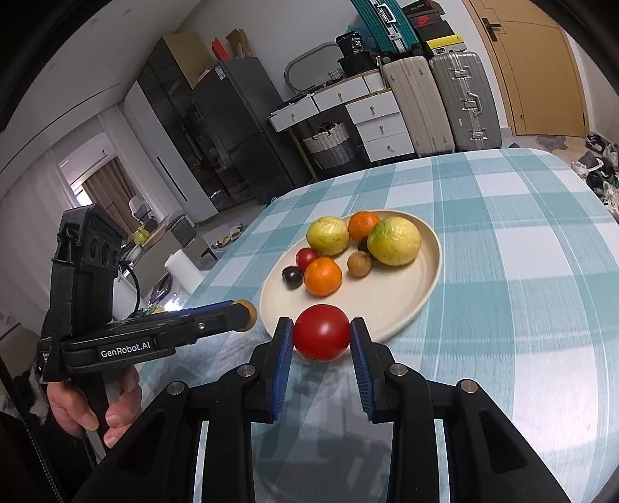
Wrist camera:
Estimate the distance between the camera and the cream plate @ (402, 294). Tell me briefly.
The camera is 21.0 cm from the cream plate @ (402, 294).

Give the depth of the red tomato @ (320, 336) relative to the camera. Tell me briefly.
Approximately 11.4 cm.

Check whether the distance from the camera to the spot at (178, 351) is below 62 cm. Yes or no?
yes

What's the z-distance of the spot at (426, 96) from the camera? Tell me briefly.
About 110.2 cm from the camera.

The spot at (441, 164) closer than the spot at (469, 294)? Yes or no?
no

